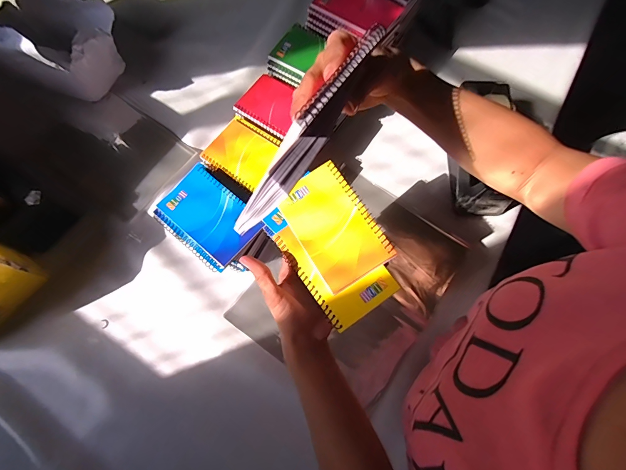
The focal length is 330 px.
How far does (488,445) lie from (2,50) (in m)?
0.78

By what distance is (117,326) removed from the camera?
49.4 cm

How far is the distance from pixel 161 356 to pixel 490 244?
540 millimetres

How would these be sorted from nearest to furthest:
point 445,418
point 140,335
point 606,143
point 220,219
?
point 445,418 < point 220,219 < point 140,335 < point 606,143

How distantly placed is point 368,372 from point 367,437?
15.8cm

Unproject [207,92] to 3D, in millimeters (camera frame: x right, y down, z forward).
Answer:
(-202, -273, 629)

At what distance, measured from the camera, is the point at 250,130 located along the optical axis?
19.93 inches

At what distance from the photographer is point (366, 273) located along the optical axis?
35.2 centimetres

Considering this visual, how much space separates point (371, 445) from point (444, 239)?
1.075 feet

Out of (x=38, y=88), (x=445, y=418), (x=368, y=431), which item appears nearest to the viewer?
(x=445, y=418)

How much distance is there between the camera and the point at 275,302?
342mm

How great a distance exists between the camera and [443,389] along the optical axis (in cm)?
27.6

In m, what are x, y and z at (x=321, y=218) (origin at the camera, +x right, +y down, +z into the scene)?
(0.009, -0.019, 0.367)

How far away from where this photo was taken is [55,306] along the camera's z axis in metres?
0.50

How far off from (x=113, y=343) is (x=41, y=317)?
0.12 m

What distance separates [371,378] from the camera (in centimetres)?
49.4

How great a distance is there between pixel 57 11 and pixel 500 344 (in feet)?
2.74

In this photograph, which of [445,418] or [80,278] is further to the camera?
[80,278]

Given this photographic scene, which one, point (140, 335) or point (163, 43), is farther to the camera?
point (163, 43)

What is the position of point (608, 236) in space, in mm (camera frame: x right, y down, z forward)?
(238, 1, 265)

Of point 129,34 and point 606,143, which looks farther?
point 606,143

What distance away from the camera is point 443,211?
548 mm

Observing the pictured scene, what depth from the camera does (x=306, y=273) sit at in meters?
0.37
